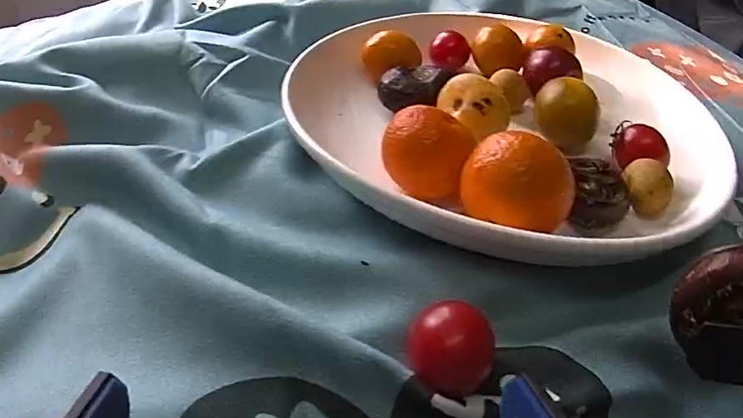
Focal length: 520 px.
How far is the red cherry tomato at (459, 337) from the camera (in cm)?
16.8
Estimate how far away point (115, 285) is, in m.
0.20
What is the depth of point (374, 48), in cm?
30.1
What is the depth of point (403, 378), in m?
0.16
